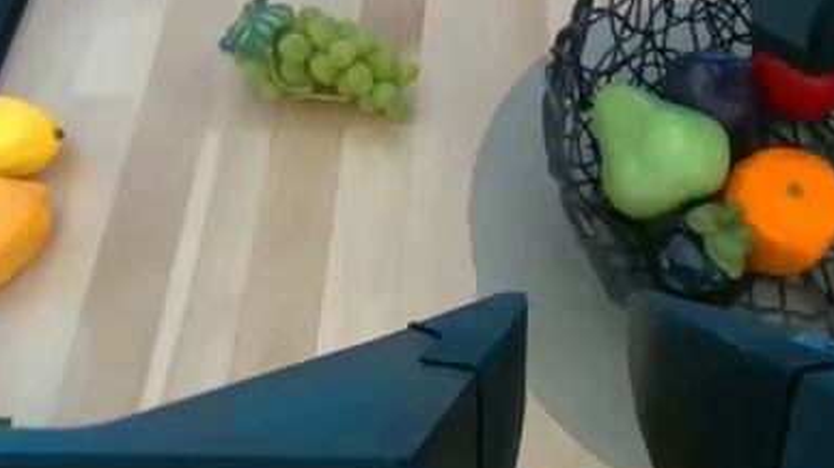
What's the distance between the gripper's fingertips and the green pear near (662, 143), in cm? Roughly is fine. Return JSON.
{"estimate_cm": 31}

